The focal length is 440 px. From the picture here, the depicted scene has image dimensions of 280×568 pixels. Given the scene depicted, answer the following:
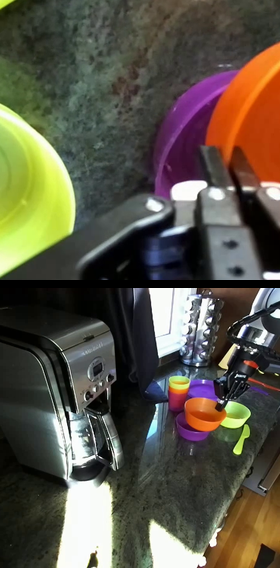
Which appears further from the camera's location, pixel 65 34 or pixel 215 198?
pixel 65 34

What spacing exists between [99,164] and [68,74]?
0.194 ft

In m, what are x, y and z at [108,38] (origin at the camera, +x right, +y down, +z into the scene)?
(-0.017, -0.055, 0.239)

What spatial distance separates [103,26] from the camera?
23.5cm

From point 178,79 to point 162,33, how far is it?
0.029 meters

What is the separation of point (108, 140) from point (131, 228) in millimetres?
156

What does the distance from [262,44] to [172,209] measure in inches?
6.86

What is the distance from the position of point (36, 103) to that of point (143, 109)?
2.41 inches

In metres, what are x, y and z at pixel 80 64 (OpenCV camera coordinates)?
(-0.032, -0.041, 0.240)

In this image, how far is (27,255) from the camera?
24.9 cm

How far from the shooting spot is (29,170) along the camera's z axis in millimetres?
252

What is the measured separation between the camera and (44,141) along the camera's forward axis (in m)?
0.202

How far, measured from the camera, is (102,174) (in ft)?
0.889

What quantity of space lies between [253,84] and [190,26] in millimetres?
105

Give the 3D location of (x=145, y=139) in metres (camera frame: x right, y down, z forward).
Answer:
(0.003, 0.000, 0.269)

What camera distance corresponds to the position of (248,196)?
0.443ft

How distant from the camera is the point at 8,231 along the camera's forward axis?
26.0 cm

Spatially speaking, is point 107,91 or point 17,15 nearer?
point 17,15

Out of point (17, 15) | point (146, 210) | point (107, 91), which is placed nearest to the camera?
point (146, 210)

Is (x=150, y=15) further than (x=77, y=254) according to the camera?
Yes

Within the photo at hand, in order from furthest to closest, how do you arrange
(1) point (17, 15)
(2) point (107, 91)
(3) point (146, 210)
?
(2) point (107, 91)
(1) point (17, 15)
(3) point (146, 210)

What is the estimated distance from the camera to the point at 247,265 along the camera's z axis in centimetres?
9.1

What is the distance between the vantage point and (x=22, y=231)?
0.257 meters
